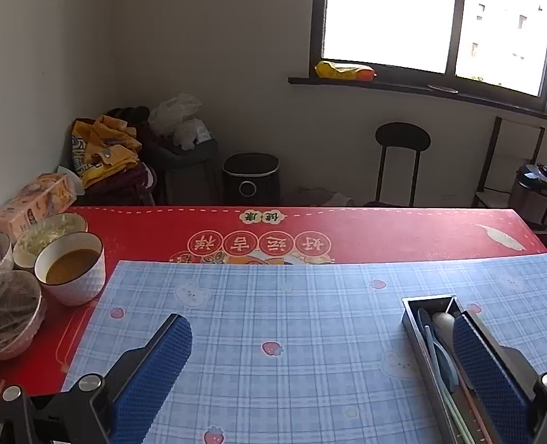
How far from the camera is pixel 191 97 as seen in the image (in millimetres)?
1138

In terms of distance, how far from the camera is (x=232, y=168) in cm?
127.9

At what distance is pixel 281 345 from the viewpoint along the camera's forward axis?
1.450 ft

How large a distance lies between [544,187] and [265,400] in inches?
56.04

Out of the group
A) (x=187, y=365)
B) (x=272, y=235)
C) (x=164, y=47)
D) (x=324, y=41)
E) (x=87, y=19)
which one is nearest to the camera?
(x=187, y=365)

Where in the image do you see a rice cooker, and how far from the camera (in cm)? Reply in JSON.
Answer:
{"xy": [538, 193], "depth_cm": 107.3}

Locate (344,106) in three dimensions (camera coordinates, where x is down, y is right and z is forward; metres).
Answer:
(-0.493, 0.294, 1.295)

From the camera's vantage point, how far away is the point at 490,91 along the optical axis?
4.298ft

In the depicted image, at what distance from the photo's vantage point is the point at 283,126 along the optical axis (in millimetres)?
1351

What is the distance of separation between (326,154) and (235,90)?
490mm

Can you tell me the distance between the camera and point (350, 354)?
42.1cm

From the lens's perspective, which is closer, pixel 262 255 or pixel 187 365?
pixel 187 365

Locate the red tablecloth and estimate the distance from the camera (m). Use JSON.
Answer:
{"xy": [375, 235], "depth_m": 0.660}

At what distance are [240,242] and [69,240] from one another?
352mm

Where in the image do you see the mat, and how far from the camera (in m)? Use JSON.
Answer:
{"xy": [296, 346], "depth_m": 0.439}

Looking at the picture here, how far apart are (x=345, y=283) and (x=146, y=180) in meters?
0.716

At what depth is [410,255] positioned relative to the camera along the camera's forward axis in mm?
604

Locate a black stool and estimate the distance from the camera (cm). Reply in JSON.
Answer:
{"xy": [403, 136], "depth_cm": 127.1}

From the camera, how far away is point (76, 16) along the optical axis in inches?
32.30

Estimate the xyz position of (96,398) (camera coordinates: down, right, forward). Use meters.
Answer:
(0.044, -0.047, 0.065)

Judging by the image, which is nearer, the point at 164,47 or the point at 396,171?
the point at 164,47
